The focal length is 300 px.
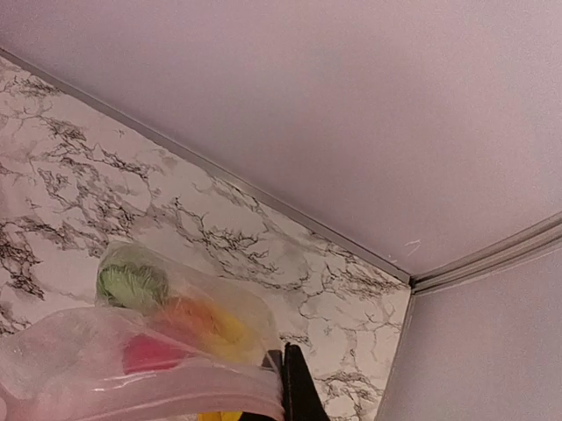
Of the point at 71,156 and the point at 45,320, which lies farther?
the point at 71,156

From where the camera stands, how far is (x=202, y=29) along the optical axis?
12.72 inches

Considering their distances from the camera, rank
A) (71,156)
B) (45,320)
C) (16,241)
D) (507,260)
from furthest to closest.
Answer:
(71,156) → (507,260) → (16,241) → (45,320)

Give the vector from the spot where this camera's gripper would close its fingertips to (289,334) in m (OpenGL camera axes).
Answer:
(0.023, -0.142, -0.343)

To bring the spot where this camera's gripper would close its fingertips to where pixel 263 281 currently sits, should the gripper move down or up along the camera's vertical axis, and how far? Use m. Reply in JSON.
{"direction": "down", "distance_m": 0.062}

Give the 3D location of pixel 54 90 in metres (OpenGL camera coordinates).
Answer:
(-0.446, 0.238, -0.469)

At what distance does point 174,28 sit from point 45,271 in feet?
1.268

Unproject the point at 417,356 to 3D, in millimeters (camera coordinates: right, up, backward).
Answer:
(261, -270, -462)

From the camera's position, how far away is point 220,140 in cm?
47.9

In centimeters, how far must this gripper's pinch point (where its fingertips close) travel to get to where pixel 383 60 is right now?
29.5

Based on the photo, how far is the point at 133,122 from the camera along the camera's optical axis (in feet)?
1.645

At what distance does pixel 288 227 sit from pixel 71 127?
0.437 m

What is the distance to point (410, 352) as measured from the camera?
0.476m

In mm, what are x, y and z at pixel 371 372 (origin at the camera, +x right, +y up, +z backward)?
(167, -282, -448)

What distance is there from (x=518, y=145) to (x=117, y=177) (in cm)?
57.0

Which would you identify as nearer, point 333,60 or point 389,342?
point 333,60

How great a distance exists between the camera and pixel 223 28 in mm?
312

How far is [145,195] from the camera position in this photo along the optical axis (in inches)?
17.85

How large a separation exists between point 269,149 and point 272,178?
64 millimetres

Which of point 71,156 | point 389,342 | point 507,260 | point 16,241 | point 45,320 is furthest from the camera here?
point 389,342

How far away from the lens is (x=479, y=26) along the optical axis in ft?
0.651

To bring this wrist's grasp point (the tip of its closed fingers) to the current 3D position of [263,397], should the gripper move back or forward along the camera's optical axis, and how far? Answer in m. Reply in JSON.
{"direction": "back", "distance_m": 0.029}

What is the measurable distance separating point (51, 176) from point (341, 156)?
1.516 ft

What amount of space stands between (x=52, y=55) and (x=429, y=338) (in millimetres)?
915

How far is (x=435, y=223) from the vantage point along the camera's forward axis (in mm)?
427

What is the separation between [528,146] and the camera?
10.18 inches

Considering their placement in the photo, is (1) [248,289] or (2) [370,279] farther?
(2) [370,279]
